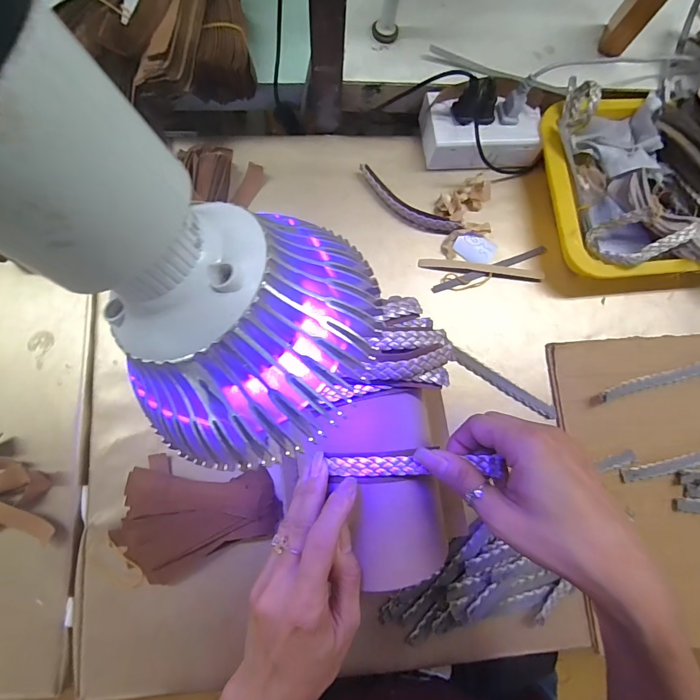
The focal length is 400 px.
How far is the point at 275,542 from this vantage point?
250 mm

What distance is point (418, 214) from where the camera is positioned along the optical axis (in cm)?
41.3

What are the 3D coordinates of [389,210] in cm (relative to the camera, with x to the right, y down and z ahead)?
(4.3, -15.0, 42.8)

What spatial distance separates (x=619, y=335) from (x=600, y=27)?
1.157 feet

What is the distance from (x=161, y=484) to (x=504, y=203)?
454mm

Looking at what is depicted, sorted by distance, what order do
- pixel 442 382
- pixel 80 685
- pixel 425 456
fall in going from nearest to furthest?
pixel 425 456 → pixel 442 382 → pixel 80 685

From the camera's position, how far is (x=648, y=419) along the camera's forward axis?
1.312 ft

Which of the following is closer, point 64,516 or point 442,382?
point 442,382

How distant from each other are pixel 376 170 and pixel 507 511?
0.359 metres

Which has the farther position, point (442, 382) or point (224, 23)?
point (224, 23)

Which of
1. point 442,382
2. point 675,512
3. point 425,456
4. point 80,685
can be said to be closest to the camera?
point 425,456

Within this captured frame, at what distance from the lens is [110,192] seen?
0.068 meters

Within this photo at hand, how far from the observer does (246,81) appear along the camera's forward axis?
0.381 metres

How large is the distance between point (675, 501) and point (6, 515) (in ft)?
2.015

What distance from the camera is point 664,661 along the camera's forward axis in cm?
20.5

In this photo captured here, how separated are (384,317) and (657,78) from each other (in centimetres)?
44.2

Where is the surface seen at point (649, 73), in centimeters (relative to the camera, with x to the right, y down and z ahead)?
(33.0, -30.5, 43.8)

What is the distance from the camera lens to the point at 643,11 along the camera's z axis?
0.393 meters

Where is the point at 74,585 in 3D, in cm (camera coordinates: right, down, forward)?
(-24.0, 20.5, 34.7)

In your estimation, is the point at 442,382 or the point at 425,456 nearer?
the point at 425,456

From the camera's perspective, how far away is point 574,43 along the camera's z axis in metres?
0.449

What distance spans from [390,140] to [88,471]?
0.454 meters

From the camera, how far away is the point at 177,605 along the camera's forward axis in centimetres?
34.7
